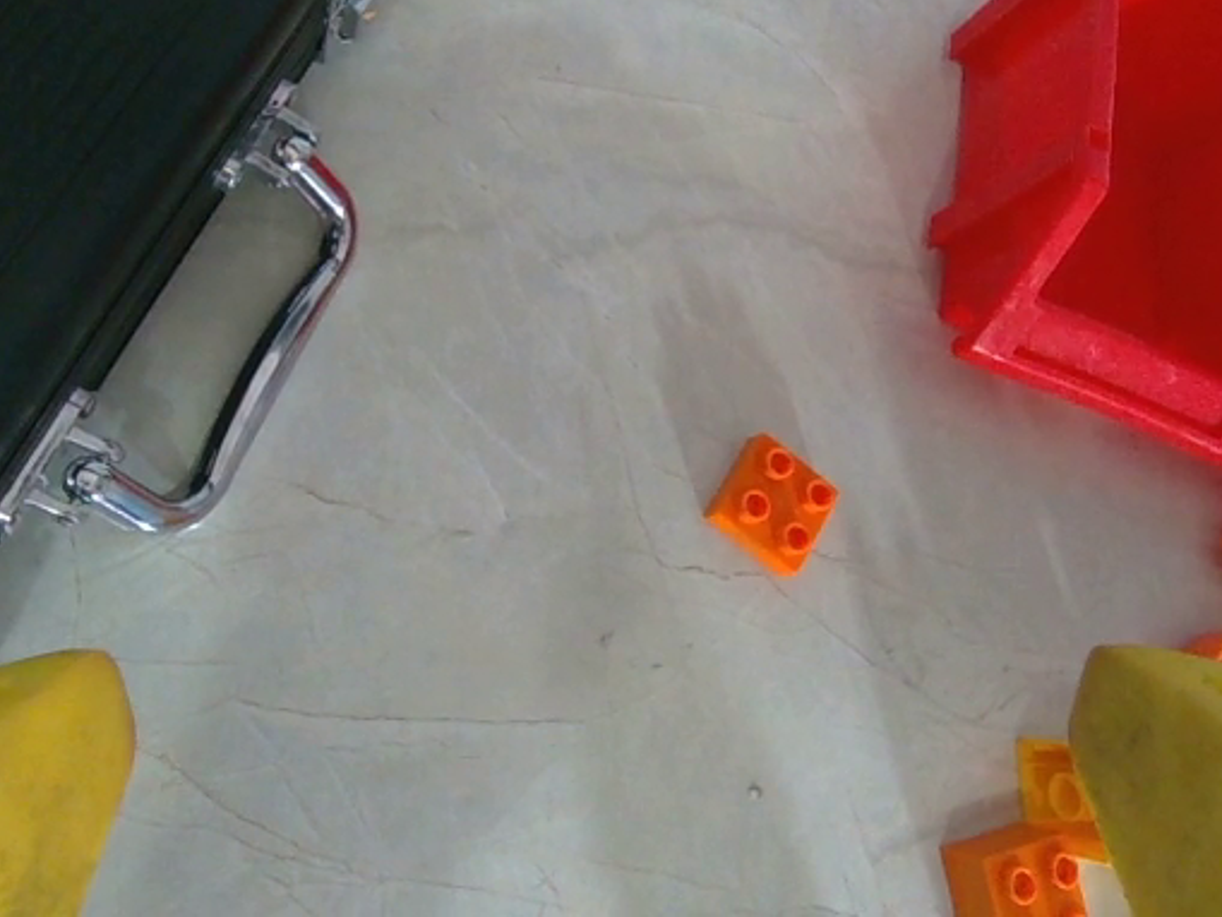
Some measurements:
[request] Let me know whether the single orange square brick exceeds 0.063m in width. (yes/no)
[reply] No
[request] Straight-line distance, the chrome handle @ [272, 385] to the single orange square brick @ [774, 502]? Report lengths in m. No need to be exact.
[reply] Around 0.15m, point to point.
